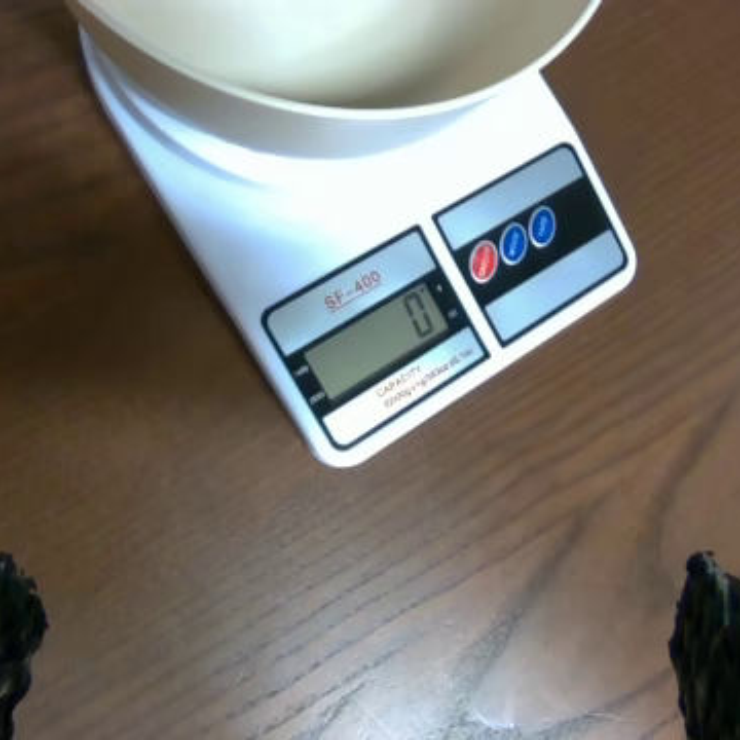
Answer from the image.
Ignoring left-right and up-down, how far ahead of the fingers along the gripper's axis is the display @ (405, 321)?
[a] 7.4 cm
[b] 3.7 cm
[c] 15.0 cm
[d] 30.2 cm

c

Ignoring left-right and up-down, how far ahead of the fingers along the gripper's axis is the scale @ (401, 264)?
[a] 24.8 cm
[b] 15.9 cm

b

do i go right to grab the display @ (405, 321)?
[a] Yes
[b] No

a

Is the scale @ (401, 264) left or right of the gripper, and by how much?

right 1.4 cm

